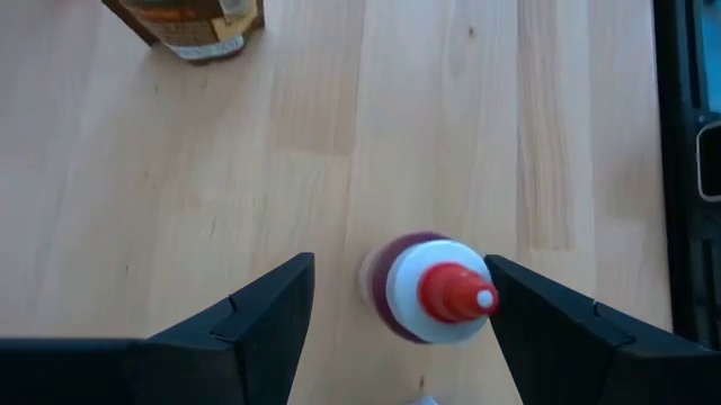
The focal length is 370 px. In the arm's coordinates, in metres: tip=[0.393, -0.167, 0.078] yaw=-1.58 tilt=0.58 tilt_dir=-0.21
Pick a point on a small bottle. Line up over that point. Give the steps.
Small bottle: at (429, 291)
Going straight down, the gripper lands at: (397, 269)
Error right in the image ≈ 0.005 m
Error up in the image ≈ -0.006 m
Image right, in the arm's axes = (cos(yaw), sin(yaw)) = (cos(-1.58), sin(-1.58)) = (-0.009, -1.000)
Image up, in the arm's axes = (-sin(yaw), cos(yaw)) = (1.000, -0.009)
Move = error right * image right + error up * image up = 0.005 * (-0.009, -1.000) + (-0.006) * (1.000, -0.009) = (-0.006, -0.005) m
Goal = tip + move = (0.393, -0.167) + (-0.006, -0.005) = (0.387, -0.172) m
Distance to move = sqrt((-0.006)^2 + (-0.005)^2) = 0.008 m
Lined up to begin with (within 0.02 m)? 0.008 < 0.02, so yes
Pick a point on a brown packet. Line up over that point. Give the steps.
Brown packet: at (204, 28)
Going straight down, the gripper lands at: (397, 269)
Error right in the image ≈ -0.080 m
Error up in the image ≈ 0.115 m
Image right, in the arm's axes = (cos(yaw), sin(yaw)) = (cos(-1.58), sin(-1.58)) = (-0.009, -1.000)
Image up, in the arm's axes = (-sin(yaw), cos(yaw)) = (1.000, -0.009)
Move = error right * image right + error up * image up = -0.080 * (-0.009, -1.000) + 0.115 * (1.000, -0.009) = (0.116, 0.079) m
Goal = tip + move = (0.393, -0.167) + (0.116, 0.079) = (0.509, -0.088) m
Distance to move = sqrt(0.116^2 + 0.079^2) = 0.140 m
Lined up to begin with (within 0.02 m)? 0.140 >= 0.02, so no
